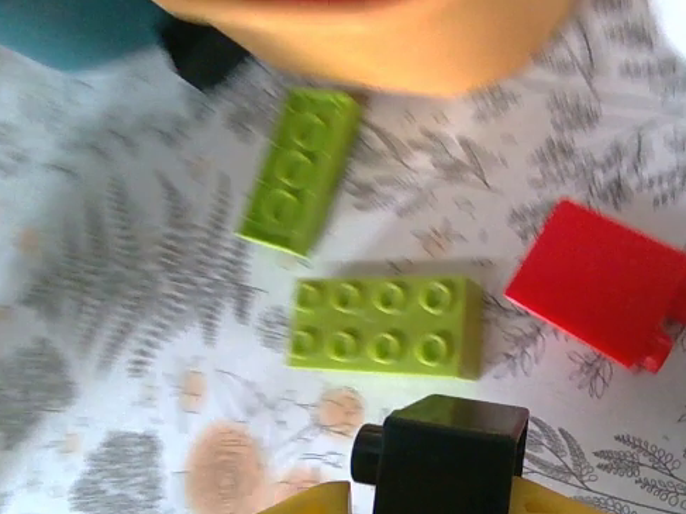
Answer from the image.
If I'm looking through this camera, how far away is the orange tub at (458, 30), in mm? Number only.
154

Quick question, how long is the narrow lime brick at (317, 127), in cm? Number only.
6.4

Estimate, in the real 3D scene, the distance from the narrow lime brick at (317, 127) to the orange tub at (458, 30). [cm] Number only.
8.1

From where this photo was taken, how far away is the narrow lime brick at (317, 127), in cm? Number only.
21.7

